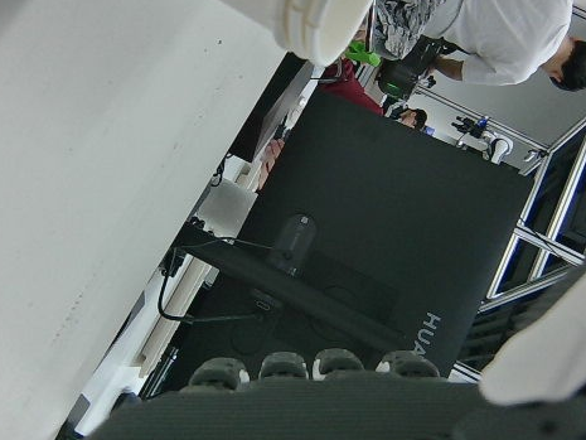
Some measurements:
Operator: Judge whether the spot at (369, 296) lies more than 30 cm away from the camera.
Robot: yes
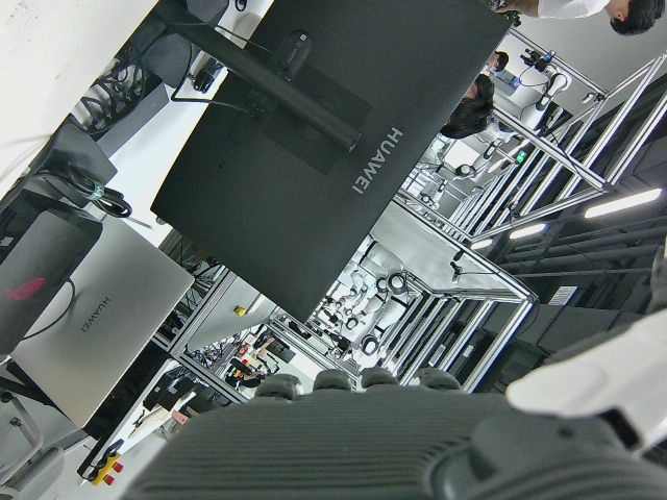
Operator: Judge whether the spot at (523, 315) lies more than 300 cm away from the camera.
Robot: no
